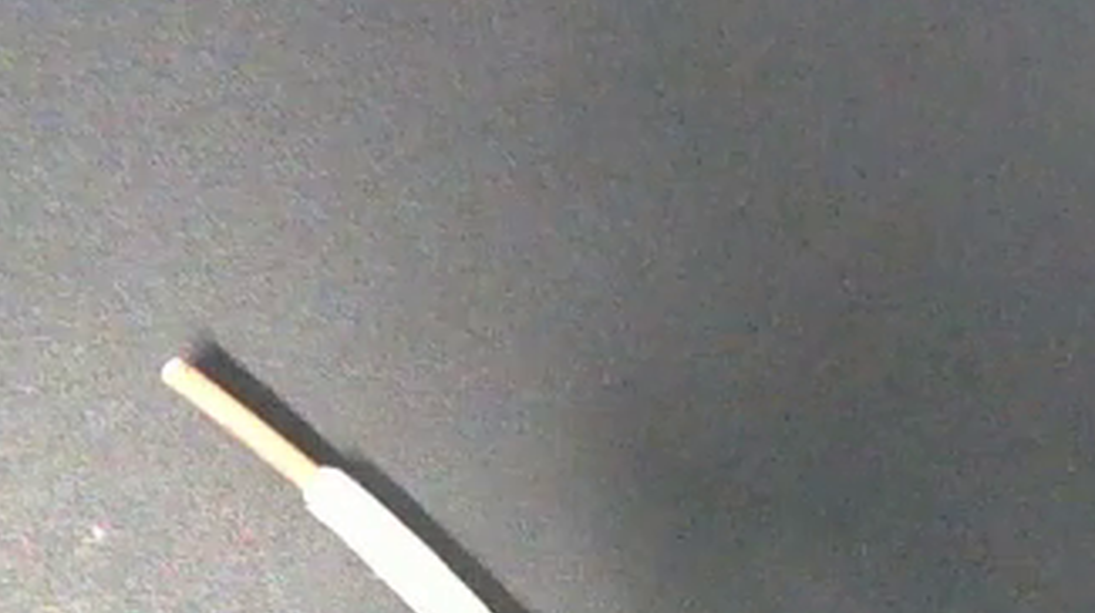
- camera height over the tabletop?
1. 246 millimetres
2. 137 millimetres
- 2
